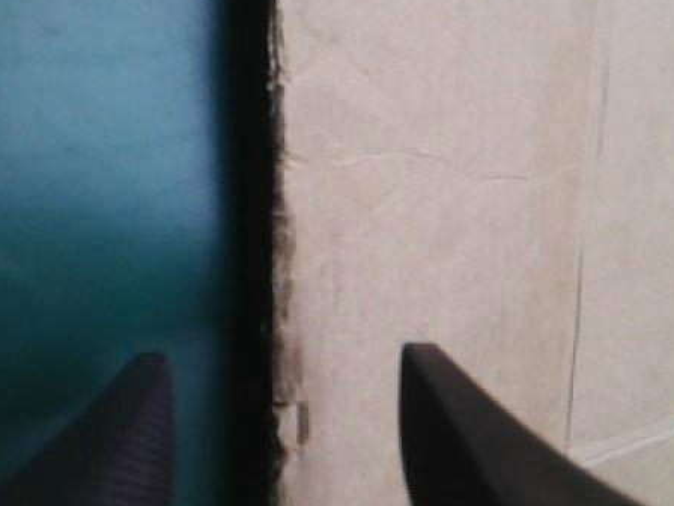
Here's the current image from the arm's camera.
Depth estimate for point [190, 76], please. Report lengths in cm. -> Approx. 12.7 centimeters
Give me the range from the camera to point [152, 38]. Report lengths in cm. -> Approx. 12.1 centimeters
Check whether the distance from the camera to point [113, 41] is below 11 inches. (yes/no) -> Yes
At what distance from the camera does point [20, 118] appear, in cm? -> Approx. 11.2 centimeters
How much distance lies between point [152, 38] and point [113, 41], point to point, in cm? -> Approx. 0.7 centimeters
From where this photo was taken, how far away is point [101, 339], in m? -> Approx. 0.130 meters
